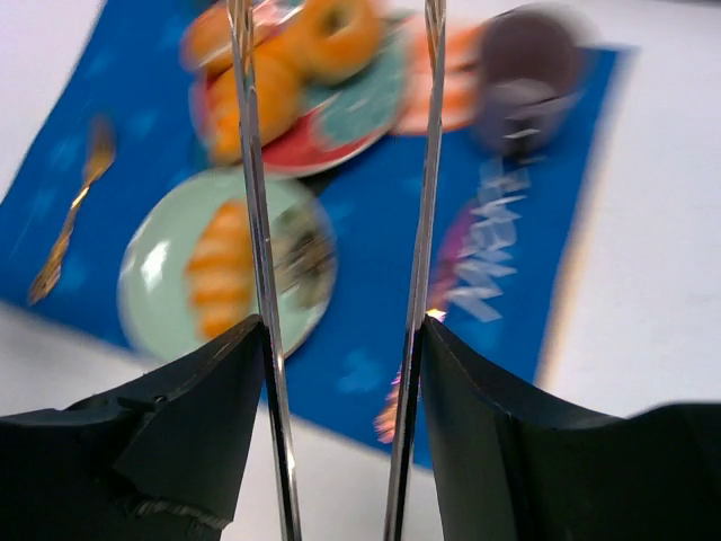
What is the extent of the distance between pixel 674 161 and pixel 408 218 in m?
0.238

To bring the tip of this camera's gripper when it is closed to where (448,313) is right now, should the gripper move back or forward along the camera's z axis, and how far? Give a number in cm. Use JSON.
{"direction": "forward", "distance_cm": 23.0}

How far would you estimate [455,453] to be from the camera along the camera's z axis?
3.64 inches

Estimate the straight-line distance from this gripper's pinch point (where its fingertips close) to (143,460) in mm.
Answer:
87

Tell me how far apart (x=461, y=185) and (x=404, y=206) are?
0.055 metres

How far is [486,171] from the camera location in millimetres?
407

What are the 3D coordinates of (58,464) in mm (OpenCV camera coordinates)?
(-35, 22, 50)

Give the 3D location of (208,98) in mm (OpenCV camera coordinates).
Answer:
(-145, -171, 419)

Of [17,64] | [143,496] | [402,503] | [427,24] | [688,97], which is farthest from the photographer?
[17,64]

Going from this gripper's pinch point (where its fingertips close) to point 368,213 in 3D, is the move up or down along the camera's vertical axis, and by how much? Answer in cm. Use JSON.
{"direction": "up", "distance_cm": 7.6}

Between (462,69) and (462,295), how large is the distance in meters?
0.231

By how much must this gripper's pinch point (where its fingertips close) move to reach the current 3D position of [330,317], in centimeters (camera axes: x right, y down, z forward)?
(-2.1, 1.9, 24.5)

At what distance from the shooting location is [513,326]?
1.209 ft

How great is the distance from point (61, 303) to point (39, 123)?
22.7 centimetres

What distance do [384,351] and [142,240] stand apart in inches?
10.11

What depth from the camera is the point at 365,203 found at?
417 millimetres

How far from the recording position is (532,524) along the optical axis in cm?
5.9

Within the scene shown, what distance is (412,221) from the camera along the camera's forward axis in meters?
0.406

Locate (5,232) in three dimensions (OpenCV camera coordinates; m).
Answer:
(-0.387, -0.048, 0.474)

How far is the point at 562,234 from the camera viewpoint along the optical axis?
0.381 metres

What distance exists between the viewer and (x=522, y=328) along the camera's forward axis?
1.204 feet

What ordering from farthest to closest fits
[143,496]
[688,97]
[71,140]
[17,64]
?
[17,64] → [71,140] → [688,97] → [143,496]

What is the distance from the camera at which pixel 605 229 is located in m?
0.378

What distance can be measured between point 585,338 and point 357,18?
1.159ft

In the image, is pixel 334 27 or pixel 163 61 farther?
pixel 163 61

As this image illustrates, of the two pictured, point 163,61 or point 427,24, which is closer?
point 427,24

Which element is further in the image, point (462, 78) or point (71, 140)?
point (71, 140)
